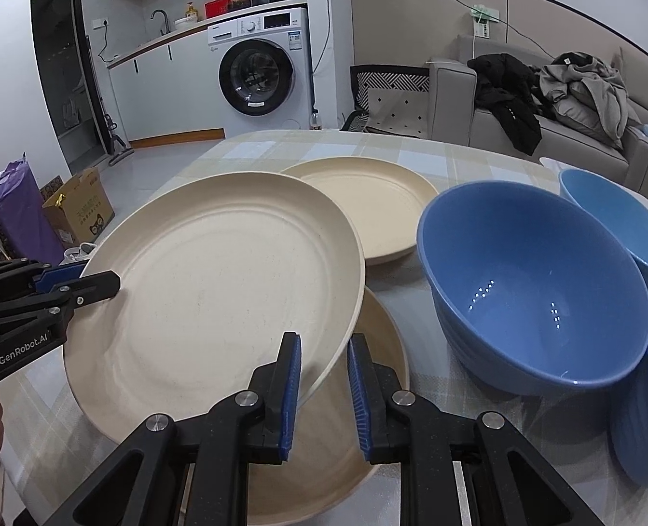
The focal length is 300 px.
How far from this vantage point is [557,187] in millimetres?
378

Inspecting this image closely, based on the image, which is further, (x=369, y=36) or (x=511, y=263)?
(x=369, y=36)

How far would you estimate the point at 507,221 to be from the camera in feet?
0.72

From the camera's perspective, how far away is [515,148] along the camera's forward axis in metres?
1.21

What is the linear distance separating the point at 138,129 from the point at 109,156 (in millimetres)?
391

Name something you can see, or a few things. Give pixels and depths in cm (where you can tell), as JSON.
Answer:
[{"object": "sink tap", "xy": [166, 20]}, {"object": "front-loading washing machine", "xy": [264, 69], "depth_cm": 159.8}]

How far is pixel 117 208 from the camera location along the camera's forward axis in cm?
150.6

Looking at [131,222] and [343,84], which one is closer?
[131,222]

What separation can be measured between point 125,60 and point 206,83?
3.249ft

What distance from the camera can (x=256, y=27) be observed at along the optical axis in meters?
1.33

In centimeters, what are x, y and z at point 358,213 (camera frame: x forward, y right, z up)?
(33.5, 4.0, 5.6)

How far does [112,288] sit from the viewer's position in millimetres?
172

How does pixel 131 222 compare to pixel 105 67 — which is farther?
pixel 105 67

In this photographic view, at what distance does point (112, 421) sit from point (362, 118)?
2.32 m

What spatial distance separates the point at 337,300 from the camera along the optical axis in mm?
152

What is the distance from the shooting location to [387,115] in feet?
6.70

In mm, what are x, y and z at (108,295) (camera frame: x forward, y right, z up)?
(169, -153, -23)

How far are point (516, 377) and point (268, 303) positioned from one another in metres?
0.14
